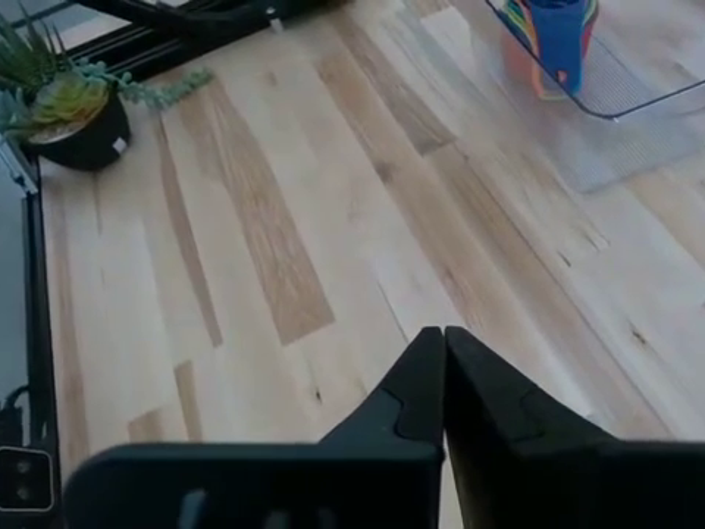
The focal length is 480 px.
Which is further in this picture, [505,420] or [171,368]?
[171,368]

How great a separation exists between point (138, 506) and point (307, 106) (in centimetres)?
51.0

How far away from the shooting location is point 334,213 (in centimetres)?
43.2

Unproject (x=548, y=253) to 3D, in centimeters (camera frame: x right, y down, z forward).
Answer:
(15.6, -0.9, 36.4)

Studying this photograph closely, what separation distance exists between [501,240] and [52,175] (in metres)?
0.49

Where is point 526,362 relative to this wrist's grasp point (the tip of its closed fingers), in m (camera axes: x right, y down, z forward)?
(0.103, 0.050, 0.220)

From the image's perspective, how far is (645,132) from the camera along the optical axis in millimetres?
399

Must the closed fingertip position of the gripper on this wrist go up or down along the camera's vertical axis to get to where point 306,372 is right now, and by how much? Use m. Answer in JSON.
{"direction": "down", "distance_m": 0.062}

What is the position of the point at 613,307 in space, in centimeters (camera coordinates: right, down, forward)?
(19.1, 3.2, 33.1)

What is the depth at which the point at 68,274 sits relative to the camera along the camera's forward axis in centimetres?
46.9

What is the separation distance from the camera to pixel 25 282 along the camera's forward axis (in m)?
0.48

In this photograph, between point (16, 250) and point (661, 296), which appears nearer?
point (661, 296)

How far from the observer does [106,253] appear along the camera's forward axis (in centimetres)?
47.0

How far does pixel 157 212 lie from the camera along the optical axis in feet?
1.58

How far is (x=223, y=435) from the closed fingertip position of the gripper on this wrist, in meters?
0.29

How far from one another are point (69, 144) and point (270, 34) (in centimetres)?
25.9

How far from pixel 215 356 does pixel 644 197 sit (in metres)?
0.37

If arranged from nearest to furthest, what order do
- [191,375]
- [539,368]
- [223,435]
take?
[539,368]
[223,435]
[191,375]

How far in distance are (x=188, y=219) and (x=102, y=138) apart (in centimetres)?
14.0

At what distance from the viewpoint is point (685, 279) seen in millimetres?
329

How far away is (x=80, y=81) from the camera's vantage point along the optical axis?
503 mm

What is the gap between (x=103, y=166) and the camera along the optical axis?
1.748 feet

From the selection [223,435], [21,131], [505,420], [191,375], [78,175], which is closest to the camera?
[505,420]

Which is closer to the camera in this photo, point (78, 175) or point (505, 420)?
point (505, 420)

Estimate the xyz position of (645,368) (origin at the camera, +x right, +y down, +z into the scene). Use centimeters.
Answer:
(20.0, 7.1, 30.6)

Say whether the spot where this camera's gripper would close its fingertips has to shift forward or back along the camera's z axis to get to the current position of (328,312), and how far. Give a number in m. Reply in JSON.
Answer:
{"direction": "forward", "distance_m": 0.277}

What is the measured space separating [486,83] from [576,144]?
4.60 inches
